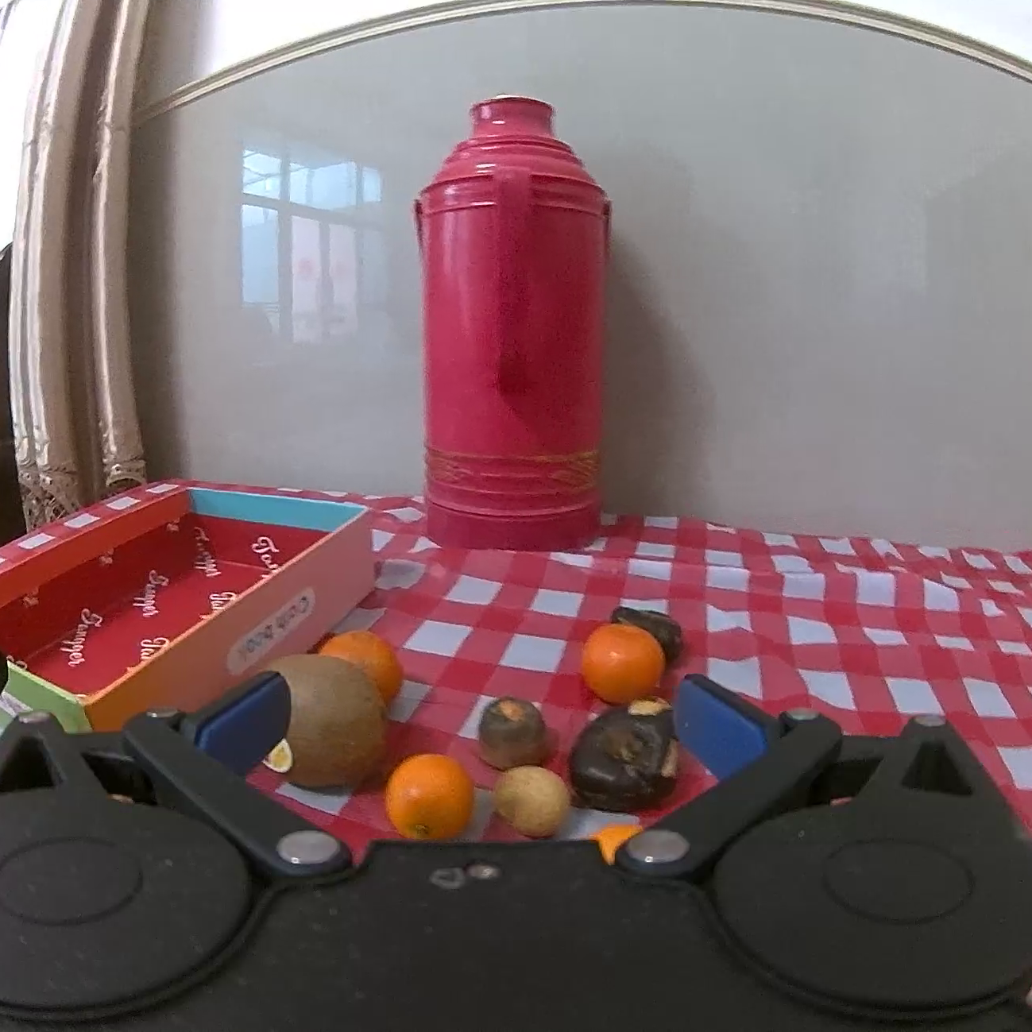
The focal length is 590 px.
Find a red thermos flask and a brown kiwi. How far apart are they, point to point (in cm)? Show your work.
Red thermos flask: at (513, 340), depth: about 37.1 cm
Brown kiwi: at (334, 729), depth: about 20.9 cm
Gap across the image: about 21.4 cm
Depth gap = 37.1 - 20.9 = 16.2 cm
Straight-line distance = sqrt(gap across the image^2 + depth gap^2) = sqrt(21.4^2 + 16.2^2) = 26.8 cm
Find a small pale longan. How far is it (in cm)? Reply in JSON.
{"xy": [532, 800], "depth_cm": 19.2}
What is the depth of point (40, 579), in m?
0.292
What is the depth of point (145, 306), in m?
0.677
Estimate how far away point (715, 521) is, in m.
0.539
